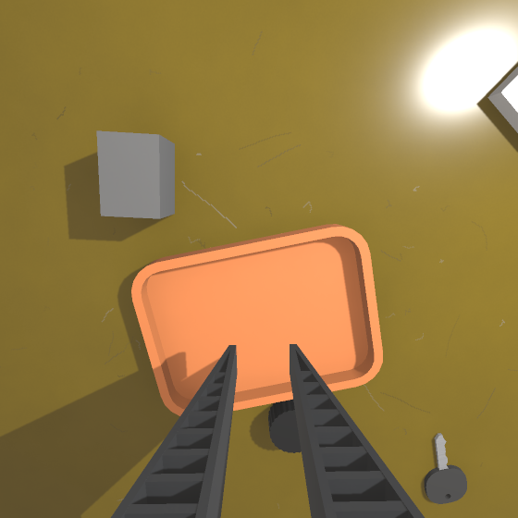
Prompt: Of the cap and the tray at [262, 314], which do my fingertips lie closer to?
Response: The tray

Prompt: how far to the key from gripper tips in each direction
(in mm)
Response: 119 millimeters right, 105 millimeters down, 39 millimeters forward

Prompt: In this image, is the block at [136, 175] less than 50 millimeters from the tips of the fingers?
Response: No

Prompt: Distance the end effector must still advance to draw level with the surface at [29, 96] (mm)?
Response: 32 millimeters

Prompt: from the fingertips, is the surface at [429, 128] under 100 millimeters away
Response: No

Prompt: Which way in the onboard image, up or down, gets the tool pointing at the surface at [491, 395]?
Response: Down

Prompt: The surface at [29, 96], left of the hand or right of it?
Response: Left

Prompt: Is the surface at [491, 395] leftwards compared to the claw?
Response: No

